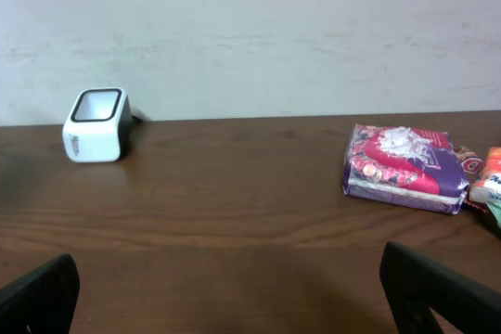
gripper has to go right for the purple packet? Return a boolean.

True

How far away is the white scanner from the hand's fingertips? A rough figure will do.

41 centimeters

